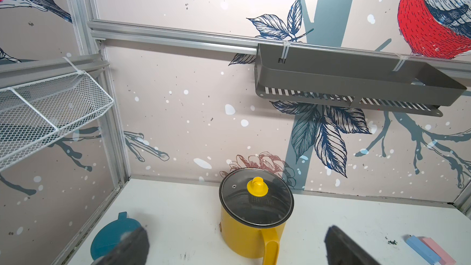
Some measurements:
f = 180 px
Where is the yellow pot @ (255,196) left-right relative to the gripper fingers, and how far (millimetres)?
right by 45 millimetres

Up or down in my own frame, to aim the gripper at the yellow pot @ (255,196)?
down

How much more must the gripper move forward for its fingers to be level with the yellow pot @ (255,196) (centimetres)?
23.5 centimetres

